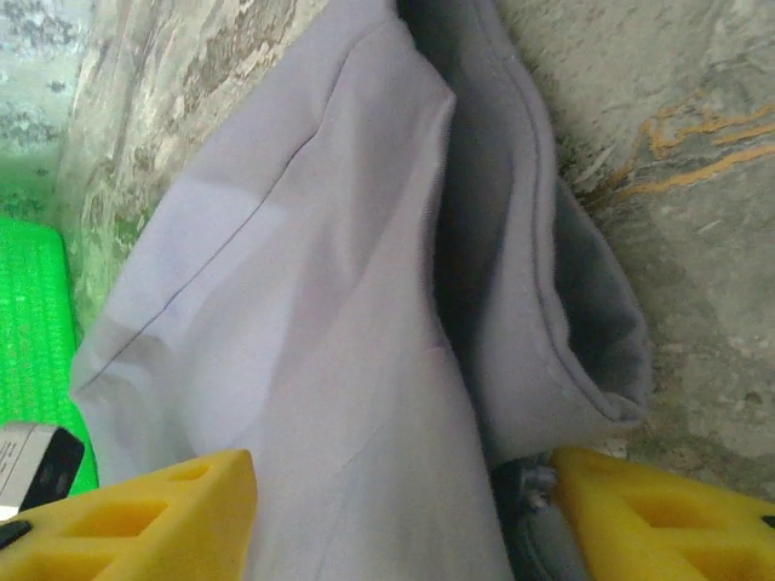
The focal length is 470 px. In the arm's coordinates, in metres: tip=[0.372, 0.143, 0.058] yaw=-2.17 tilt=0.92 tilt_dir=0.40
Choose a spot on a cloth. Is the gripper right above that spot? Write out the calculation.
Cloth: pixel (327, 236)
Going straight down, the gripper lands at: (510, 428)
Gap right in the picture ≈ -0.057 m
Gap up in the picture ≈ 0.054 m
Picture right, in the arm's axes = (cos(yaw), sin(yaw)) = (cos(-2.17), sin(-2.17)) = (-0.564, -0.826)
Picture up, in the arm's axes = (-sin(yaw), cos(yaw)) = (0.826, -0.564)
Move = gap right * picture right + gap up * picture up = -0.057 * (-0.564, -0.826) + 0.054 * (0.826, -0.564) = (0.077, 0.017) m
New position = tip + move = (0.372, 0.143) + (0.077, 0.017) = (0.449, 0.160) m
Length of the move = sqrt(0.077^2 + 0.017^2) = 0.079 m
Lined up (within 0.02 m)? 0.079 >= 0.02, so no
